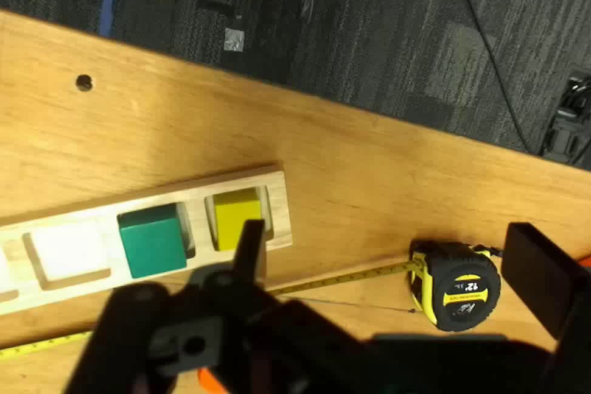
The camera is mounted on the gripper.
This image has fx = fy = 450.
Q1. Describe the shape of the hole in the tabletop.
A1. The hole in the tabletop is round.

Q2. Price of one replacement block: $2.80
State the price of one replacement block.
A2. One replacement block costs $2.80.

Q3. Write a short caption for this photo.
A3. A robot gripper hovers over a wooden table holding a tray of blocks and a tape measure.

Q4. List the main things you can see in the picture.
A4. In view are a wooden tray, colored blocks, a tape measure, a wooden table, a patterned carpet and a black gripper.

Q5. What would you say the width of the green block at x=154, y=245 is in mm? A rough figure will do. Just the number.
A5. 34

